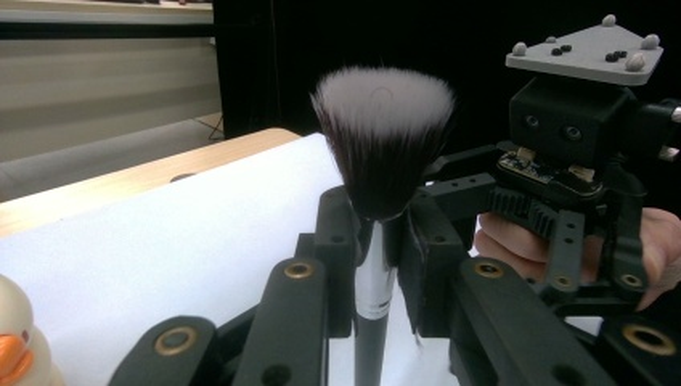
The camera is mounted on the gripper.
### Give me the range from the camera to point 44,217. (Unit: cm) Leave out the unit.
37.8

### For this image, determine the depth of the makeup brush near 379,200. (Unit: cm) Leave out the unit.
8.2

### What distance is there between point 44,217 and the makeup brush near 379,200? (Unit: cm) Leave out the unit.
44.7

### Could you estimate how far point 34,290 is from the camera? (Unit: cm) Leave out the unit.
27.5

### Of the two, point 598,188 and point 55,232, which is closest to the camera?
point 598,188

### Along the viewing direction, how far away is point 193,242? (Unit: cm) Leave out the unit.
34.9

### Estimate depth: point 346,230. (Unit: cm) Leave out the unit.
8.2

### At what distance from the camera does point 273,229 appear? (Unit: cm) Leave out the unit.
38.5

